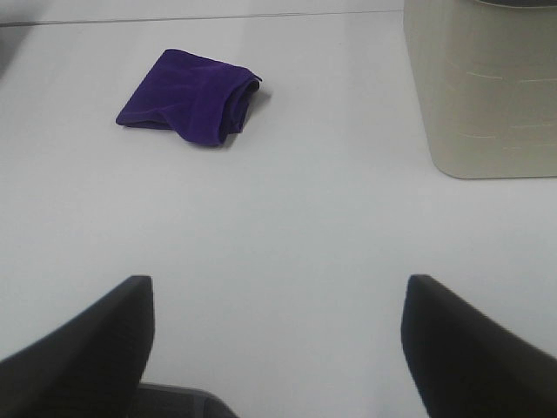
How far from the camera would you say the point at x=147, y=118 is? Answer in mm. 530 mm
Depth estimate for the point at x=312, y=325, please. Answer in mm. 367 mm
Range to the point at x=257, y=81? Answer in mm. 536 mm
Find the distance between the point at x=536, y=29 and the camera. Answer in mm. 299 mm
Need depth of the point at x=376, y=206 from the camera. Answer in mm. 435 mm
